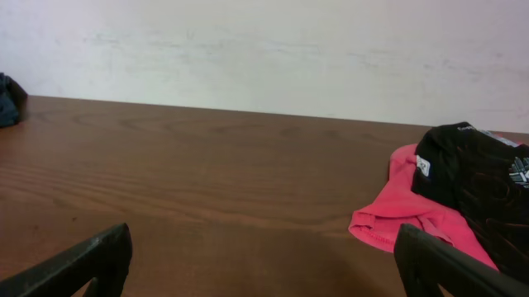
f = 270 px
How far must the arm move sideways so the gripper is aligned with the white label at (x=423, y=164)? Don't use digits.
Right twenty-six centimetres
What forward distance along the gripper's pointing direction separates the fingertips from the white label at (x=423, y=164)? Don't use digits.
Thirty-one centimetres
